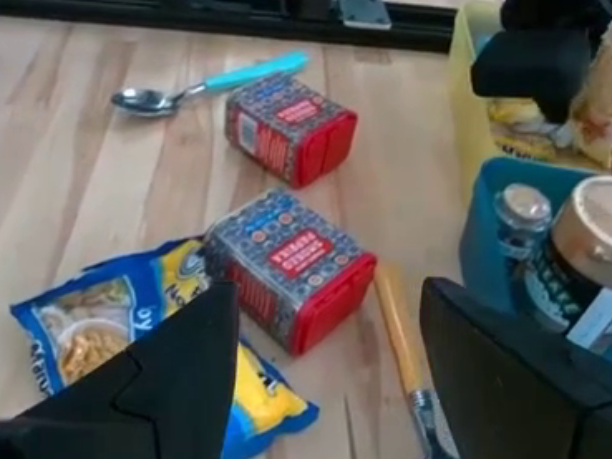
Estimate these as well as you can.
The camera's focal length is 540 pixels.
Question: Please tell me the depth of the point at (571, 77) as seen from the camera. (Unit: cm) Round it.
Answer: It's roughly 30 centimeters from the lens.

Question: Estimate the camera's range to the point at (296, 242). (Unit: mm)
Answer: It's roughly 317 millimeters from the lens.

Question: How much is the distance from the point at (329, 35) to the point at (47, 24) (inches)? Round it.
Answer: About 11 inches, straight-line.

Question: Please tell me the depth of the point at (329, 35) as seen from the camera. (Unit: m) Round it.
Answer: The point at (329, 35) sits about 0.57 meters away.

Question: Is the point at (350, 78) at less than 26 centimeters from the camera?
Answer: Nope

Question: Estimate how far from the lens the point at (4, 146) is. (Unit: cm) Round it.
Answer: Around 40 centimeters.

